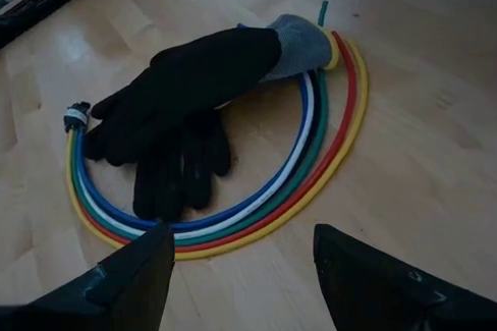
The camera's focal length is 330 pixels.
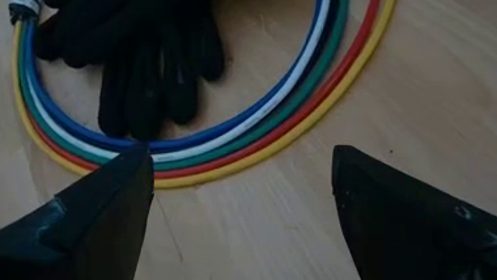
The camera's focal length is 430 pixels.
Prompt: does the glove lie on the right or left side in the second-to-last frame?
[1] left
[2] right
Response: [1] left

